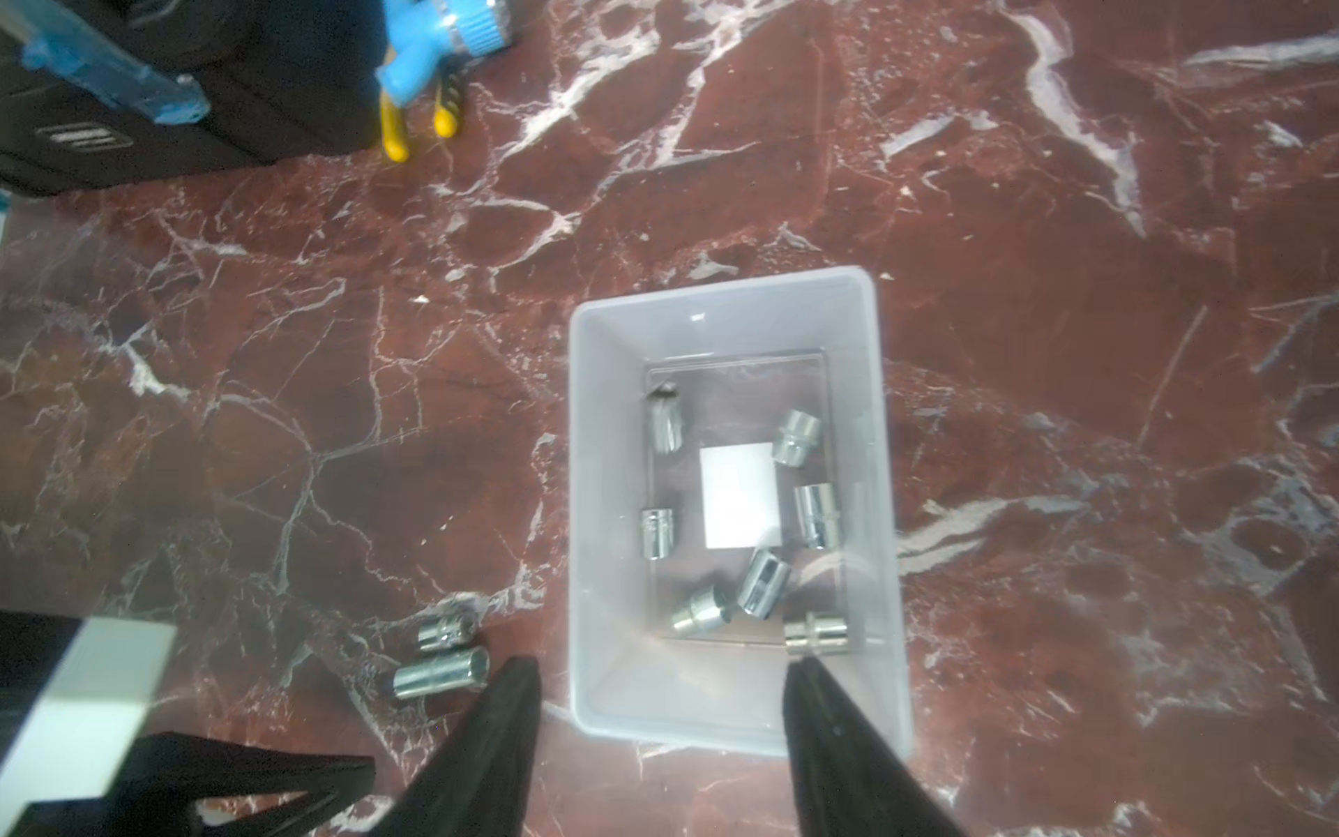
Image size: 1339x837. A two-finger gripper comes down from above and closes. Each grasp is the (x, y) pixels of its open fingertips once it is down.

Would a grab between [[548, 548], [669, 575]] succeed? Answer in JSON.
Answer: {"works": true}

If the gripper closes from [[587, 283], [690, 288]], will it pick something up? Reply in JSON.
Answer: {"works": false, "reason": "slips"}

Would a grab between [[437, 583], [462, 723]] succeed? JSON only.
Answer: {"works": true}

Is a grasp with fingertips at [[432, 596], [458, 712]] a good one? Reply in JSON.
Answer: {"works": true}

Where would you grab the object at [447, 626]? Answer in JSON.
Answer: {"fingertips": [[436, 597], [453, 708]]}

